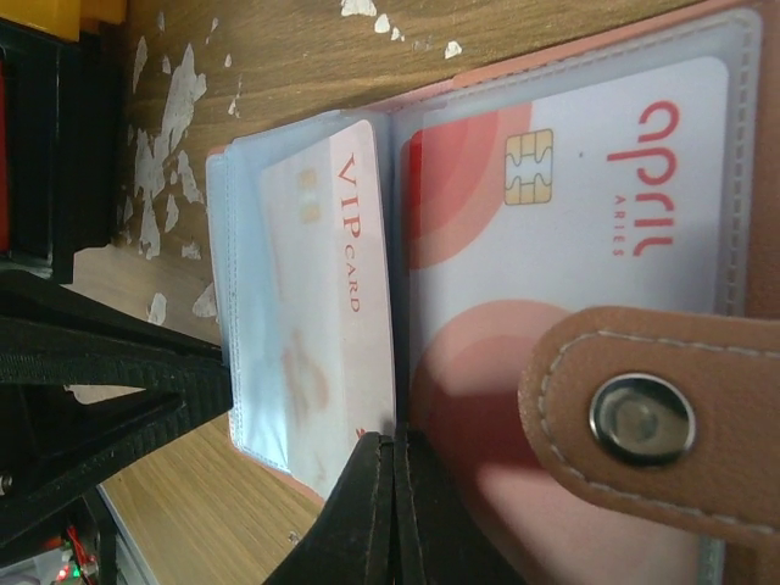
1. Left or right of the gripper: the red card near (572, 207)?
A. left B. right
B
